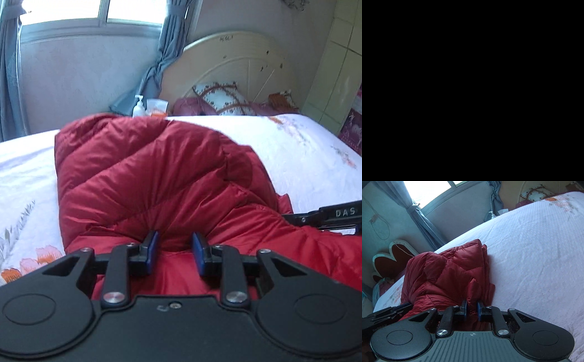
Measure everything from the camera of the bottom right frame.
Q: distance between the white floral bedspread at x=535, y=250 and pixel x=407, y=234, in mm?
1416 mm.
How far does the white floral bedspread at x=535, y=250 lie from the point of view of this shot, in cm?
14.9 cm.
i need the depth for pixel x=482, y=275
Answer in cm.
14.9 cm.
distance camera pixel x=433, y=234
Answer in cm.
99.4 cm.
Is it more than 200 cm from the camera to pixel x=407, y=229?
No.
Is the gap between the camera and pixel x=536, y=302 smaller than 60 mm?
No.
